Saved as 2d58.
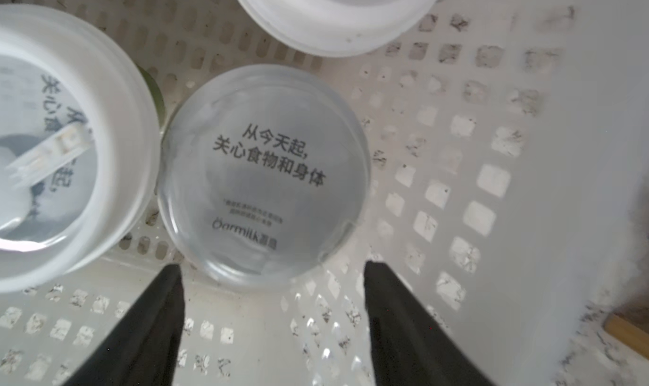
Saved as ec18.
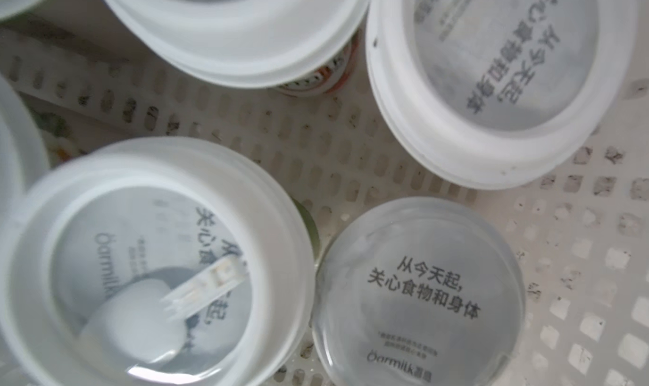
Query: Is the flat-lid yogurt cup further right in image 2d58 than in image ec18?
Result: no
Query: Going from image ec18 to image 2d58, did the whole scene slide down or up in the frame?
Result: up
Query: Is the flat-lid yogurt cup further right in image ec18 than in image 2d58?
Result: yes
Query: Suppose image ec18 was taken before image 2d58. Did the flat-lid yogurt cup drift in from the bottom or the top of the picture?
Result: the bottom
